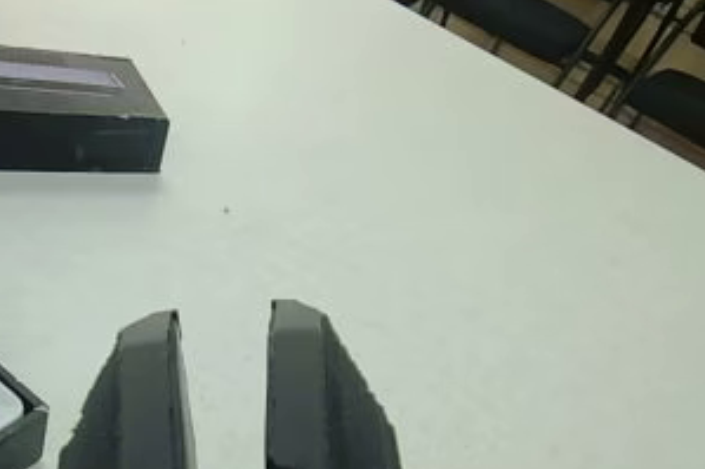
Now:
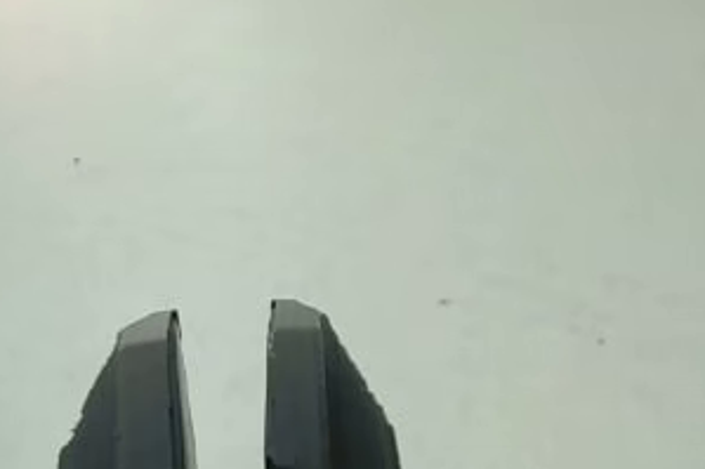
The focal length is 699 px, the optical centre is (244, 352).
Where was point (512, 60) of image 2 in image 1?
[621, 266]
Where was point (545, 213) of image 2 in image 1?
[658, 439]
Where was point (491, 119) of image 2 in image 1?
[608, 321]
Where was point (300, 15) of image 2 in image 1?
[436, 137]
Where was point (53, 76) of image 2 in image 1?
[203, 100]
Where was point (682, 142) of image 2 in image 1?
out of view
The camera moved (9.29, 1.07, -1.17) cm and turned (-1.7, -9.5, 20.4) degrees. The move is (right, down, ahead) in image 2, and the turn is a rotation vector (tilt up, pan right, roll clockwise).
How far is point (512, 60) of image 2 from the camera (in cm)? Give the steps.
In image 1: (621, 266)
Lens distortion: small
Corrected for the turn = (621, 266) rotated by (1.7, 9.5, -20.4) degrees = (721, 72)
Disparity in x = 721 - 512 = 209 px
Pixels from centre = 721 - 244 = 477 px
Depth = (focal length × move right - pixels from centre × move ahead) / disparity = (699 × 9.29 - 477 × (-1.17)) / 209 = (6493.71 - (-558.09)) / 209 = 7051.8 / 209 = 33.7 cm
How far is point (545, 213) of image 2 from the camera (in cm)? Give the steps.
In image 1: (658, 439)
Lens distortion: small
Corrected for the turn = (658, 439) rotated by (1.7, 9.5, -20.4) degrees = (833, 237)
Disparity in x = 833 - 545 = 288 px
Pixels from centre = 833 - 244 = 589 px
Depth = (focal length × move right - pixels from centre × move ahead) / disparity = (699 × 9.29 - 589 × (-1.17)) / 288 = (6493.71 - (-689.13)) / 288 = 7182.84 / 288 = 24.9 cm
